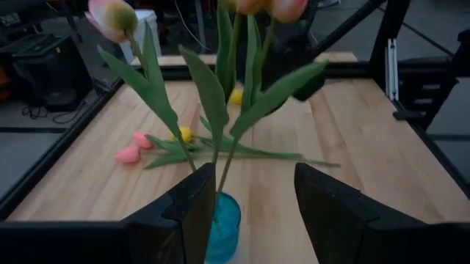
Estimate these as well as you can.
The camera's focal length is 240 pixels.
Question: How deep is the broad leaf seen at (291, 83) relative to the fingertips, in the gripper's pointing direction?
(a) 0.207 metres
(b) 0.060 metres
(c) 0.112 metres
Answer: (c)

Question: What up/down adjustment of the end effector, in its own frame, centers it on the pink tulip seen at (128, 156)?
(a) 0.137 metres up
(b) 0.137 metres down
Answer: (b)

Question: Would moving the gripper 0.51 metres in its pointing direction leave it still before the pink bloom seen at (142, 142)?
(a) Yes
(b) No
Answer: (b)

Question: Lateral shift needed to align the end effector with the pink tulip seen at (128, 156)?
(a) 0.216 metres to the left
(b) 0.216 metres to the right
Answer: (a)

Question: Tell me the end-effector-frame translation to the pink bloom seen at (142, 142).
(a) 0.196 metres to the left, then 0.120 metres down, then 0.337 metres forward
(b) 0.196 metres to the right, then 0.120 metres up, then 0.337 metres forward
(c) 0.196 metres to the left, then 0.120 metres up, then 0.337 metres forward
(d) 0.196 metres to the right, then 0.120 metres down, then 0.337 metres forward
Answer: (a)

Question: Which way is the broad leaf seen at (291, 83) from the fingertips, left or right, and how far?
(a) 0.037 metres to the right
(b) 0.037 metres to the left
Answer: (a)

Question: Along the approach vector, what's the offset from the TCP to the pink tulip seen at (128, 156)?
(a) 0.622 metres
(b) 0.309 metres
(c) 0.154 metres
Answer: (b)

